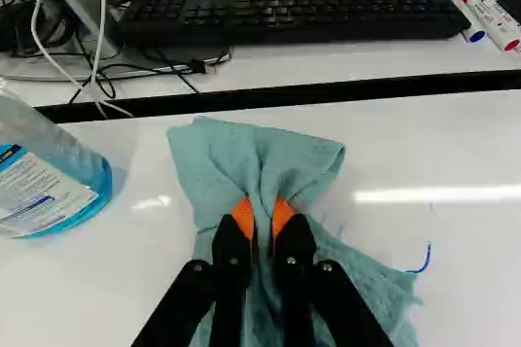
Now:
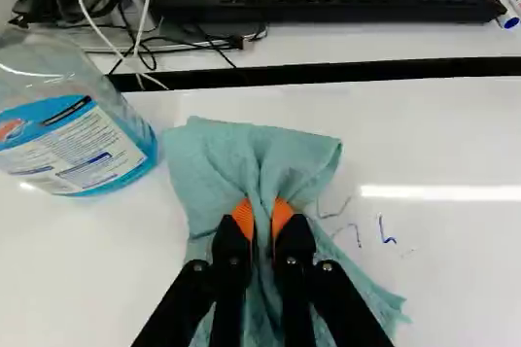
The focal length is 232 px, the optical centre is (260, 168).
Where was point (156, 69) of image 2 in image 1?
[115, 97]
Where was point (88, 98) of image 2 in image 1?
[17, 147]
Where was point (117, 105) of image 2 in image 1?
[57, 146]
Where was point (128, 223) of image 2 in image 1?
[81, 265]
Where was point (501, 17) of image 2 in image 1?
[466, 31]
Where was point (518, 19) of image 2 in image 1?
[484, 33]
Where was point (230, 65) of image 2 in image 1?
[193, 90]
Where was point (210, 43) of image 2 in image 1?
[172, 68]
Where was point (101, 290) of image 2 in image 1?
[51, 340]
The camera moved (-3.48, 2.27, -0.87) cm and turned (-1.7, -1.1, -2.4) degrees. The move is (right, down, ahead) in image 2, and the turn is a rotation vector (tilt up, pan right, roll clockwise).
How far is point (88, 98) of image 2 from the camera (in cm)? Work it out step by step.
In image 1: (17, 147)
Lens distortion: small
With the camera's turn undone = (17, 147) rotated by (1.7, 1.1, 2.4) degrees = (26, 131)
Parallax in x = 26 − 88 = -62 px
Pixels from centre = 26 − 260 = -234 px
Depth = (focal length × move right − pixels from centre × move ahead) / parallax = (232 × (-3.48) − (-234) × (-0.87)) / (-62) = (-807.36 − 203.58) / (-62) = -1010.94 / (-62) = 16.3 cm
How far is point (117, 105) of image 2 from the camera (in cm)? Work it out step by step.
In image 1: (57, 146)
Lens distortion: small
With the camera's turn undone = (57, 146) rotated by (1.7, 1.1, 2.4) degrees = (65, 131)
Parallax in x = 65 − 117 = -52 px
Pixels from centre = 65 − 260 = -195 px
Depth = (focal length × move right − pixels from centre × move ahead) / parallax = (232 × (-3.48) − (-195) × (-0.87)) / (-52) = (-807.36 − 169.65) / (-52) = -977.01 / (-52) = 18.8 cm
